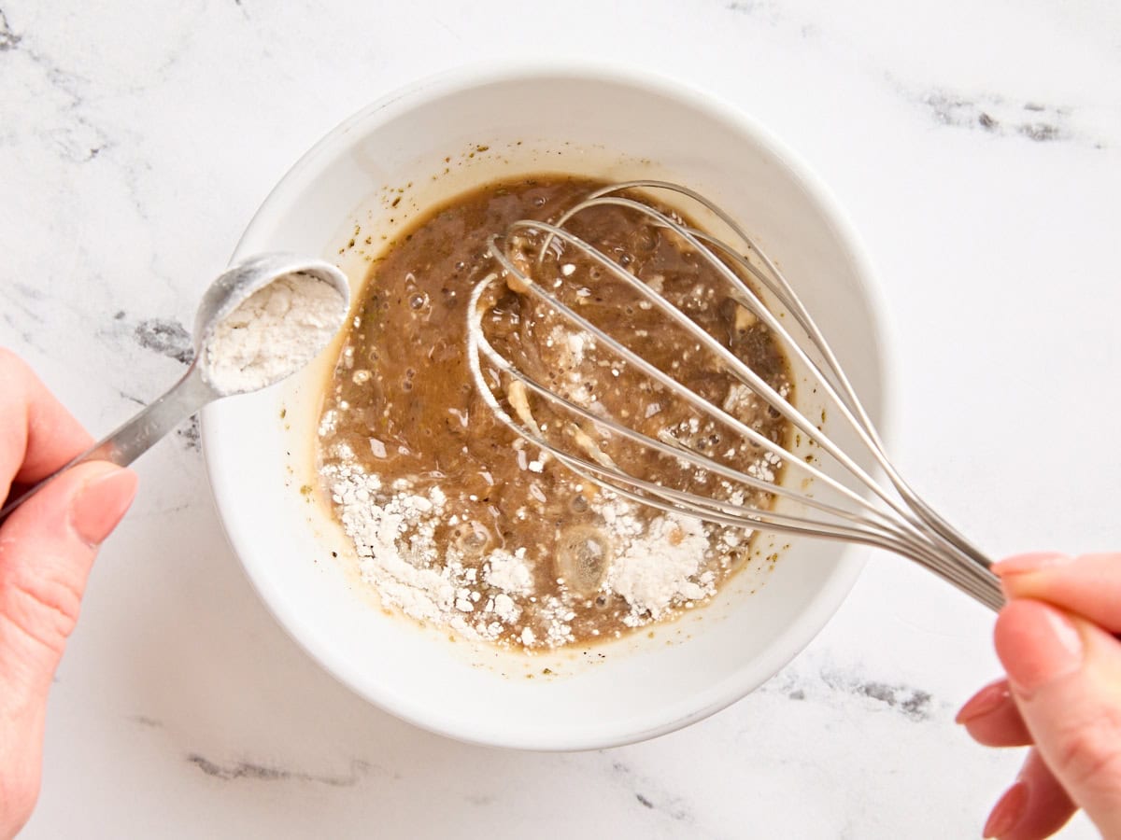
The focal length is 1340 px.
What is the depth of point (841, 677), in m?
0.36
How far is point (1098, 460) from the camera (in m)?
0.36
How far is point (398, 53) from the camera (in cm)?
34.9
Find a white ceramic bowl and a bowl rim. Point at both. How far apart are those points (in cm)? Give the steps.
White ceramic bowl: at (281, 418), depth ≈ 33.9 cm
Bowl rim: at (879, 340), depth ≈ 31.0 cm
Difference in the image plane ≈ 14.5 cm
Depth difference = 33.9 - 31.0 = 2.9 cm
Distance = √(difference in the image plane² + depth difference²) = √(14.5² + 2.9²) = 14.8 cm
